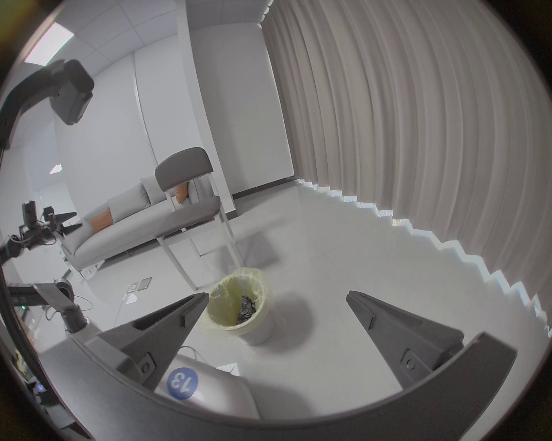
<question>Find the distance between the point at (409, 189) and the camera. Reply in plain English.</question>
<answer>In camera coordinates, the point at (409, 189) has a depth of 80.0 centimetres.</answer>
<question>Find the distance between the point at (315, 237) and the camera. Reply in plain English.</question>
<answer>In camera coordinates, the point at (315, 237) has a depth of 107.0 centimetres.</answer>
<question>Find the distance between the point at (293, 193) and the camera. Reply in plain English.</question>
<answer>In camera coordinates, the point at (293, 193) has a depth of 200.7 centimetres.</answer>
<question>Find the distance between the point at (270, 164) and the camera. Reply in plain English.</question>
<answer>In camera coordinates, the point at (270, 164) has a depth of 229.6 centimetres.</answer>
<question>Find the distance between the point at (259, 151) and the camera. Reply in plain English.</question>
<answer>In camera coordinates, the point at (259, 151) has a depth of 216.3 centimetres.</answer>
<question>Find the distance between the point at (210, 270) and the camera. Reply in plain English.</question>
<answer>In camera coordinates, the point at (210, 270) has a depth of 98.0 centimetres.</answer>
